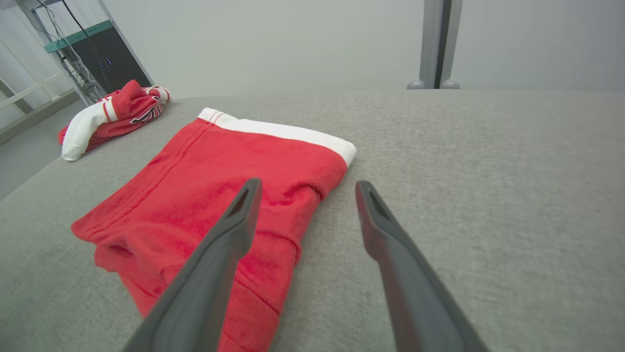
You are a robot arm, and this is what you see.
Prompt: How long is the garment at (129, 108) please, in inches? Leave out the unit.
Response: 7.0

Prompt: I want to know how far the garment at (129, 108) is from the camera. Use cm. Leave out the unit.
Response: 35.8

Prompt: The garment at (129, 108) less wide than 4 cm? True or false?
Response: false

